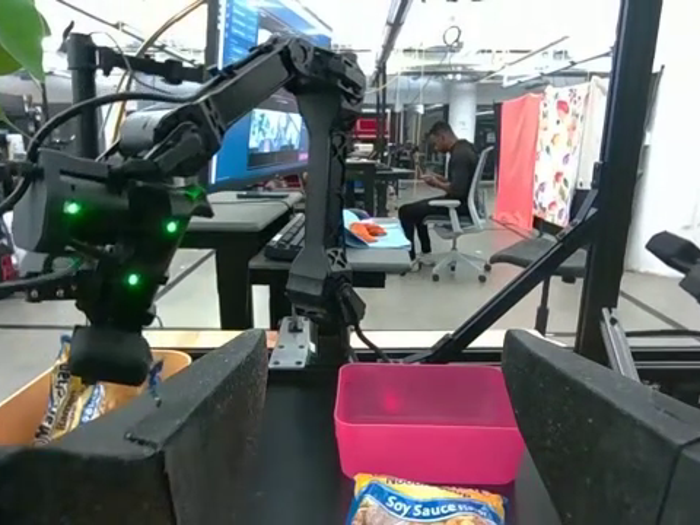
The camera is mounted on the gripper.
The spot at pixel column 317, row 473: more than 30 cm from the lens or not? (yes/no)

Yes

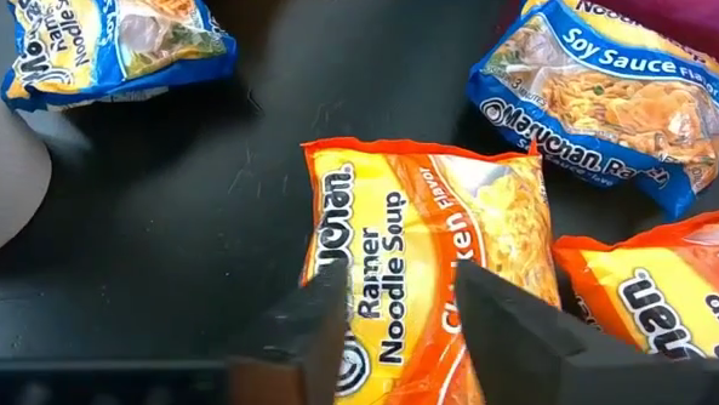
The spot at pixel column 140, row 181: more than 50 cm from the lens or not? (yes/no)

No

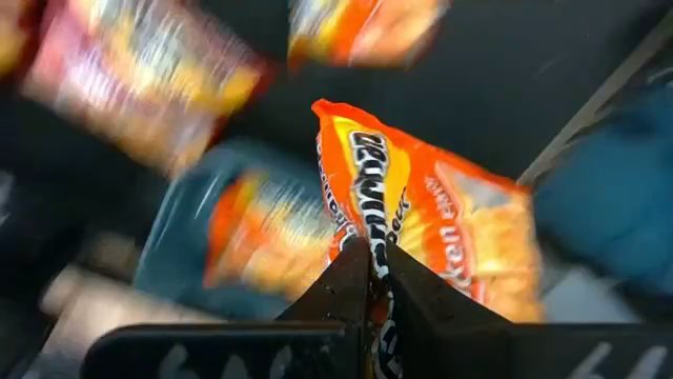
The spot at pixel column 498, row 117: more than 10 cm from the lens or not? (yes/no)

Yes

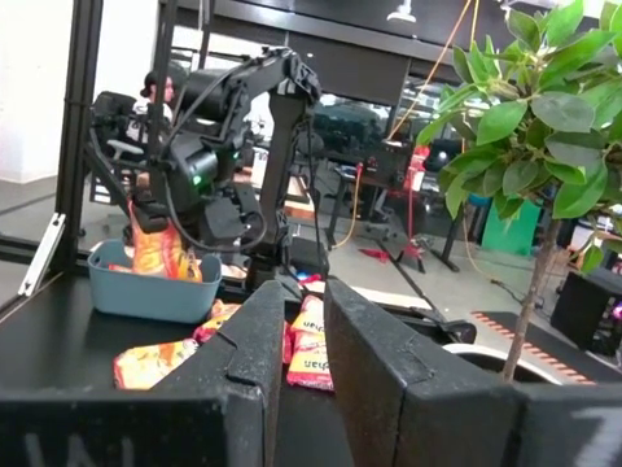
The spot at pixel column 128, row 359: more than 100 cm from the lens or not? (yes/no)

No

